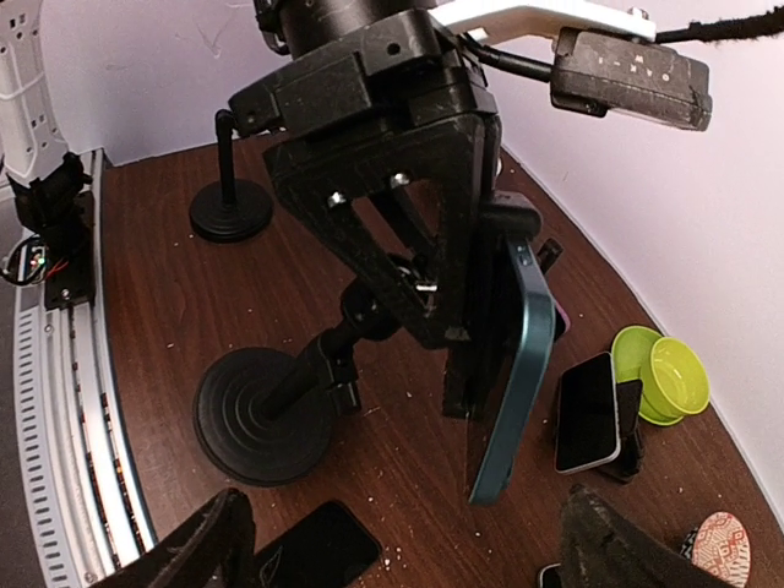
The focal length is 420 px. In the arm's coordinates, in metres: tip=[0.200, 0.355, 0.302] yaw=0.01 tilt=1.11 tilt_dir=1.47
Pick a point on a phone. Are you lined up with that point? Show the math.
Phone: at (589, 428)
Going straight down, the gripper lands at: (336, 557)
Gap right in the image: about 0.241 m
Gap up in the image: about 0.114 m
Image right, in the arm's axes = (cos(yaw), sin(yaw)) = (cos(0.01), sin(0.01)) = (1.000, 0.010)
Image up, in the arm's axes = (-sin(yaw), cos(yaw)) = (-0.010, 1.000)
Move = gap right * image right + gap up * image up = 0.241 * (1.000, 0.010) + 0.114 * (-0.010, 1.000) = (0.240, 0.116) m
Target = tip + move = (0.200, 0.355) + (0.240, 0.116) = (0.440, 0.471) m
Length of the move = sqrt(0.240^2 + 0.116^2) = 0.267 m
Lined up (within 0.02 m)? 0.267 >= 0.02, so no
